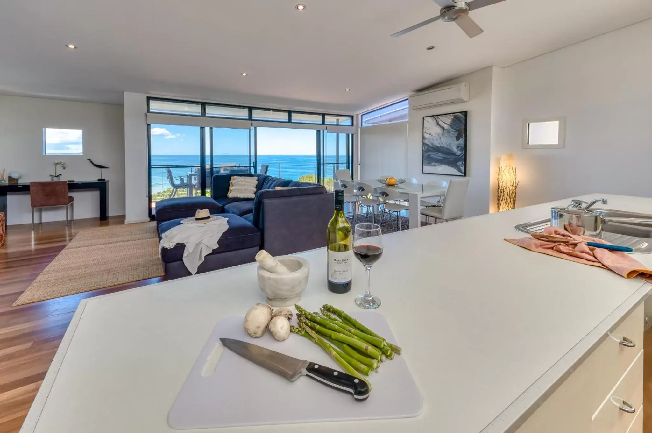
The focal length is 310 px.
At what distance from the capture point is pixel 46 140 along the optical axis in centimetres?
604

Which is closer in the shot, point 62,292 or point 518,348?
point 518,348

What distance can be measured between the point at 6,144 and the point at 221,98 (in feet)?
13.1

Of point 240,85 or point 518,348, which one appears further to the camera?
point 240,85

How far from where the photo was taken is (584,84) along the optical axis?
4.08 meters

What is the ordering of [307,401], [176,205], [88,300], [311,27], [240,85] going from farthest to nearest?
[240,85] → [176,205] → [311,27] → [88,300] → [307,401]

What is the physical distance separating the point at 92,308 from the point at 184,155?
6309 millimetres

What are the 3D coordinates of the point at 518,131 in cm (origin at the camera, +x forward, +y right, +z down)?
(493, 310, -138)

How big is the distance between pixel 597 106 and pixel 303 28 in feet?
12.7

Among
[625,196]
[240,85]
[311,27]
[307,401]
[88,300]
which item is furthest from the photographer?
[240,85]

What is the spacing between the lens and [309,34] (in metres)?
3.52

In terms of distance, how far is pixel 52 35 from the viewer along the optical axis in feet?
11.0

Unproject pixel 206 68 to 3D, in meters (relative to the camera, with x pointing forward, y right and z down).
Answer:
(4.52, -1.77, -2.19)

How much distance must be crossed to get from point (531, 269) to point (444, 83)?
5.69 m

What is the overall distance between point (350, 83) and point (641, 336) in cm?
542

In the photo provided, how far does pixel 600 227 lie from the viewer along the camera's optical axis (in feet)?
4.40

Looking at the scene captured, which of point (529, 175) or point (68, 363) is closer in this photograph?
point (68, 363)

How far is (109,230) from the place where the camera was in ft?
17.2

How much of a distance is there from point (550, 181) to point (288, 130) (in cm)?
552

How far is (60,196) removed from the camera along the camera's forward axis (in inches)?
214

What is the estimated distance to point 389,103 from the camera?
7.31 metres

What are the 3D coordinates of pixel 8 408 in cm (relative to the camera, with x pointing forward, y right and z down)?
(147, -153, 92)

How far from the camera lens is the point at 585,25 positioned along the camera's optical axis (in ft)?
11.8
